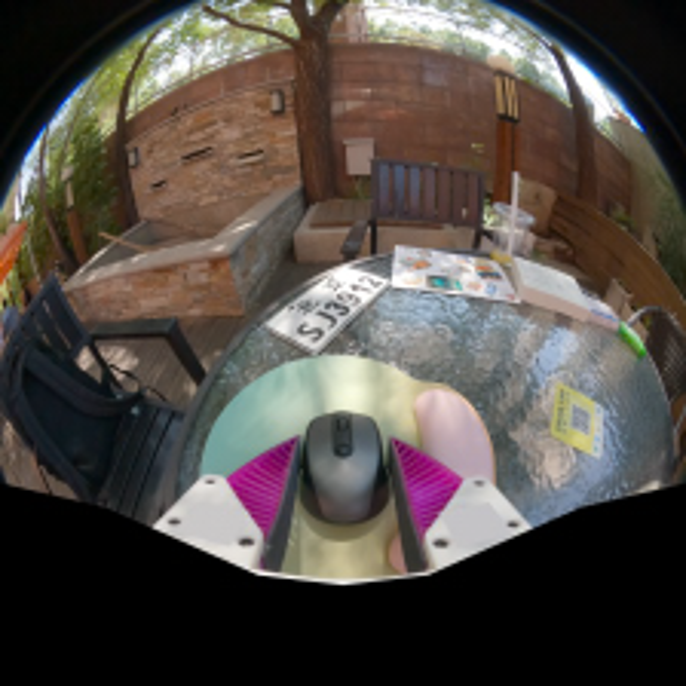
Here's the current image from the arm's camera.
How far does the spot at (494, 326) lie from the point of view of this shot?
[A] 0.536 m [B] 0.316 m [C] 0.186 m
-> B
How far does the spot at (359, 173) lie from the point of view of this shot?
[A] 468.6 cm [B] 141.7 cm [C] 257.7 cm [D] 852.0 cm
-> C
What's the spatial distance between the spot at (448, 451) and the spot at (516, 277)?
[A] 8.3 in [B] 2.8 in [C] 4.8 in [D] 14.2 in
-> D
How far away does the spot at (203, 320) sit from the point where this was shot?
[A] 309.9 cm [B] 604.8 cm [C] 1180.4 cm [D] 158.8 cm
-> D
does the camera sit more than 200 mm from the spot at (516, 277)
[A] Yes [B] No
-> A
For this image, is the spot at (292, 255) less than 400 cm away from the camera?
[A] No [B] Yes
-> B
